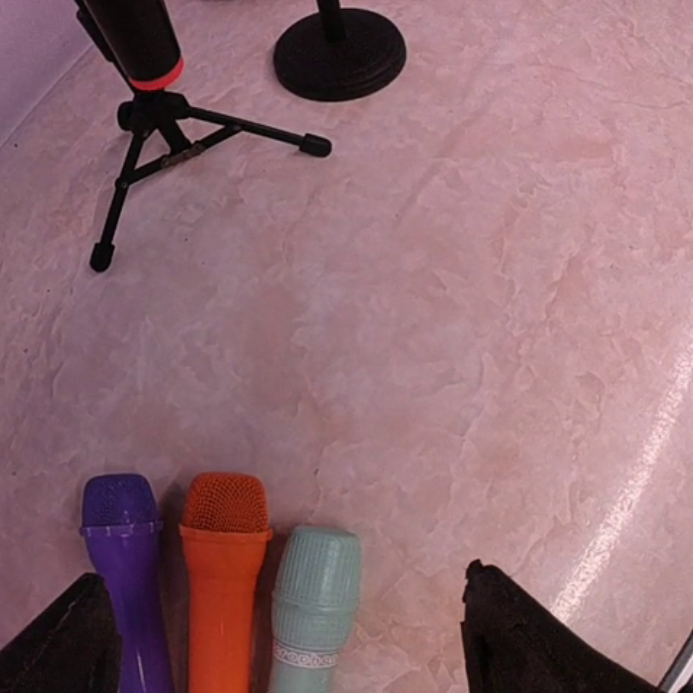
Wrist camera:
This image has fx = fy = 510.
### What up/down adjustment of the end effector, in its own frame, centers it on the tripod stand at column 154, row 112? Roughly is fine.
up by 4 in

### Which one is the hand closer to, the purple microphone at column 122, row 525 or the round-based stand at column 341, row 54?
the purple microphone

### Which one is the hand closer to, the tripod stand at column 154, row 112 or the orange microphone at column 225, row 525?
the orange microphone

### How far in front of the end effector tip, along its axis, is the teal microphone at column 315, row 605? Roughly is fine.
3 in

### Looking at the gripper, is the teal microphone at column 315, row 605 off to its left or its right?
right

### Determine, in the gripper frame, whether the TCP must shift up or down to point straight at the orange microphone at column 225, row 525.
down

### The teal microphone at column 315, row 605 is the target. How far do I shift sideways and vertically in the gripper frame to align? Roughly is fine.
right by 1 in, down by 5 in

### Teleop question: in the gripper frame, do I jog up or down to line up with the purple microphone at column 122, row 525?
down

